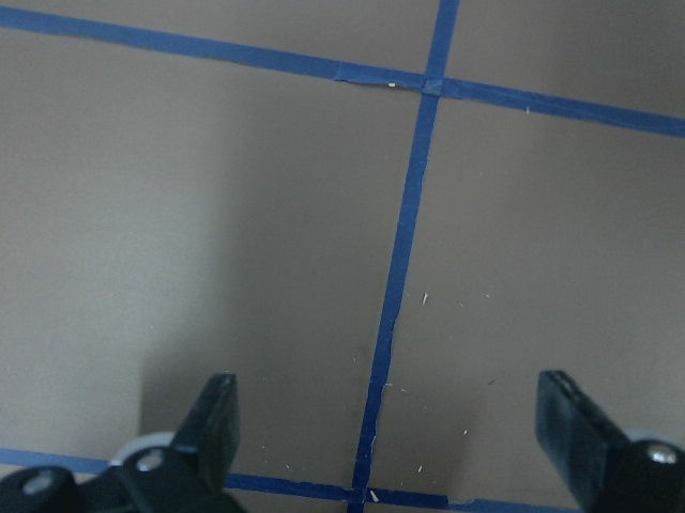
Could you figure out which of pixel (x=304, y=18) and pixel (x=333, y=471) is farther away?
pixel (x=333, y=471)
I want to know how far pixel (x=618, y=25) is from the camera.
26.2 cm
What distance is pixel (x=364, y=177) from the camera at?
27.0 cm
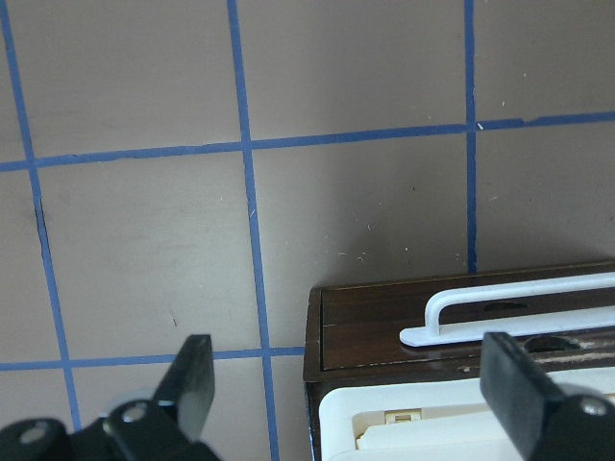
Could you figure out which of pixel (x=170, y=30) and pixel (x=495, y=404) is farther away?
pixel (x=170, y=30)
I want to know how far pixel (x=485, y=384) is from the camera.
13.9 cm
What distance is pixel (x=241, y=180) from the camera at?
49.3 cm
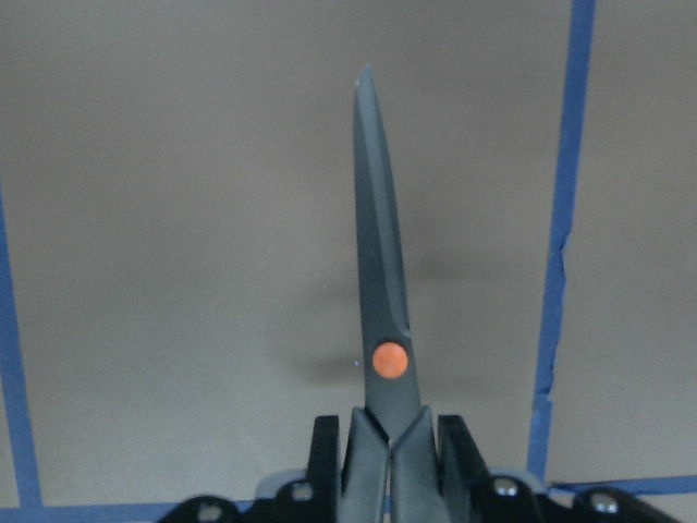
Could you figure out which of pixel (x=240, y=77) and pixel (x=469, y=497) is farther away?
pixel (x=240, y=77)
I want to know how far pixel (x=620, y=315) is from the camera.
23.3 cm
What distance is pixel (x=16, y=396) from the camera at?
22.2 cm
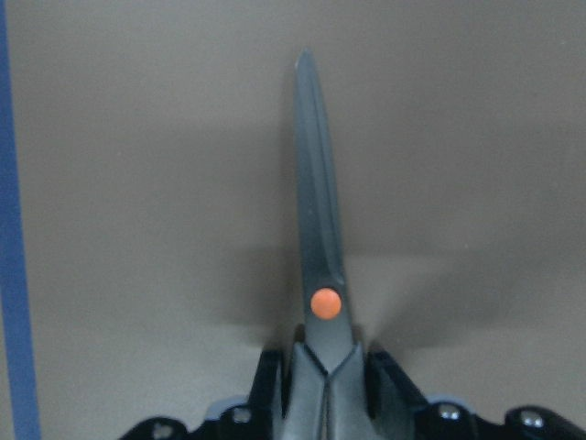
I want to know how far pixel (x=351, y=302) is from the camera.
14.9 cm
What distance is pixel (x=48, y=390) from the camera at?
15.6 cm
